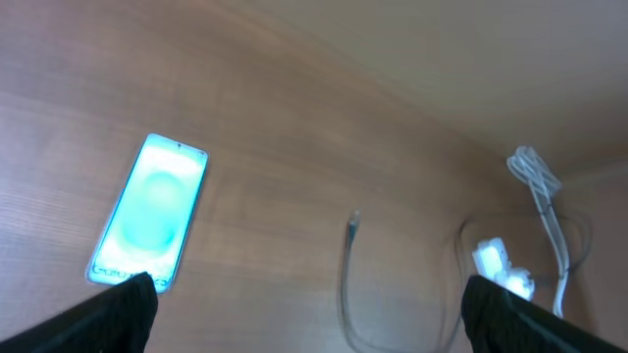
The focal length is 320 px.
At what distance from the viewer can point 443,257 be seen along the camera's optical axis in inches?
21.53

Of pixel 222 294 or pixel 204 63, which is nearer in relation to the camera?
pixel 222 294

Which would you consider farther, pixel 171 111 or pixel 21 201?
pixel 171 111

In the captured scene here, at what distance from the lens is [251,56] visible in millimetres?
472

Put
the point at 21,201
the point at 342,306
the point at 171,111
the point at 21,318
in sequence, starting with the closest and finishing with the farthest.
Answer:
the point at 21,318
the point at 21,201
the point at 171,111
the point at 342,306

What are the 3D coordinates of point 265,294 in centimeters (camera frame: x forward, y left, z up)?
(35.5, 5.5, -13.1)

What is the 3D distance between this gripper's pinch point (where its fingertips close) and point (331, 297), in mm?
326

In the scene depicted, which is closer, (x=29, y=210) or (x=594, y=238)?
(x=29, y=210)

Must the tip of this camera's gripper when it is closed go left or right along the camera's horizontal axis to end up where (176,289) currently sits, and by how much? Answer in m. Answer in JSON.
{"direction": "left", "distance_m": 0.134}

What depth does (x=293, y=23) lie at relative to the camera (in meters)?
0.502

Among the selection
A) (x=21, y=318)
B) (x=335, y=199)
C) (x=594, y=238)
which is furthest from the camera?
(x=594, y=238)

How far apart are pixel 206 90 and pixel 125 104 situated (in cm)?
9.8

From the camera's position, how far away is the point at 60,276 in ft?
0.871

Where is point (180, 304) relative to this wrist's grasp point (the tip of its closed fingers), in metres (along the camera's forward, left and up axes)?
(0.211, 0.129, -0.089)

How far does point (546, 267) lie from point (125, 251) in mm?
855

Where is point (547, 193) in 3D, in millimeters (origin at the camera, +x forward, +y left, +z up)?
(865, -638, -45)

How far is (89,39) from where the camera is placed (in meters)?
0.350

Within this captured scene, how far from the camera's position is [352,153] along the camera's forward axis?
51.5 centimetres

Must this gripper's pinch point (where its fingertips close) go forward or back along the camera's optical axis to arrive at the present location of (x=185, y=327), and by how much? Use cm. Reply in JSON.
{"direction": "forward", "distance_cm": 20.7}

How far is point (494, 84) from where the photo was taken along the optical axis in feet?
1.963

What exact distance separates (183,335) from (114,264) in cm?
9.2

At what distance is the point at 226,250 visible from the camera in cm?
34.9

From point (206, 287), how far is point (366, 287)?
0.216 metres

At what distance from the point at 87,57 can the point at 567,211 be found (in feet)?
3.602

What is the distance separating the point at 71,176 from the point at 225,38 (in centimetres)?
27.4

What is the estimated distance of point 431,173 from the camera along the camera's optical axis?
0.617 meters

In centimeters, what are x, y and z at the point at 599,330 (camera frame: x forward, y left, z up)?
(74.4, -67.1, -36.3)
